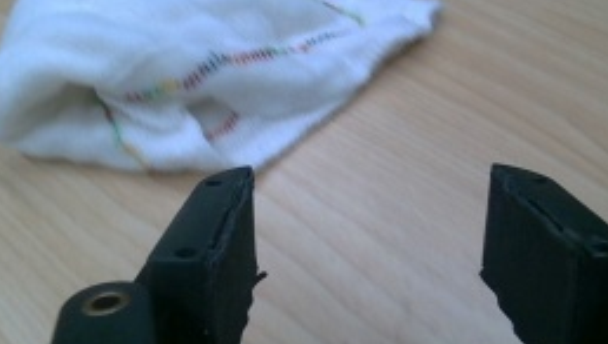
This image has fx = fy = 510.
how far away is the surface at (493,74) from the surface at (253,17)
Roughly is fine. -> approximately 11 centimetres
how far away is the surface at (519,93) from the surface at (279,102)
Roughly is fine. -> approximately 11 centimetres
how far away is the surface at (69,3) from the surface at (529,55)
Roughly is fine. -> approximately 20 centimetres
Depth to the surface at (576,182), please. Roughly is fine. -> approximately 19 centimetres
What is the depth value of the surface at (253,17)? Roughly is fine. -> approximately 22 centimetres
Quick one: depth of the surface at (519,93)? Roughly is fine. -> approximately 22 centimetres
